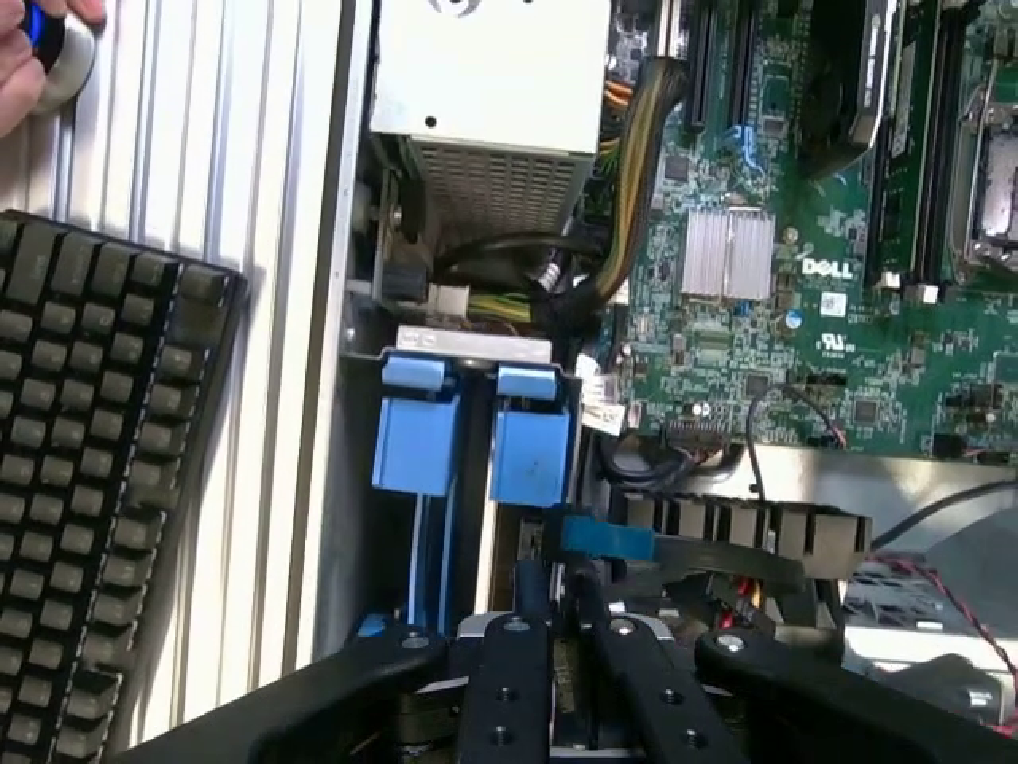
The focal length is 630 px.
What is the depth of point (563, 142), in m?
0.171
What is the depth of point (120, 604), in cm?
30.5
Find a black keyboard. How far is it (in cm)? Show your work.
Pixel: (118, 330)
Edges: (123, 242), (123, 715)
Size in pixels = 715 − 242 = 473 px
Real size ≈ 24.5 cm
Depth = focal length × real size / size in pixels = 630 × 24.5 / 473 = 32.6 cm
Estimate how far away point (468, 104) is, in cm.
17.0
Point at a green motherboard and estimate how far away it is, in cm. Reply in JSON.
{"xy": [913, 373], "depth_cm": 32.4}
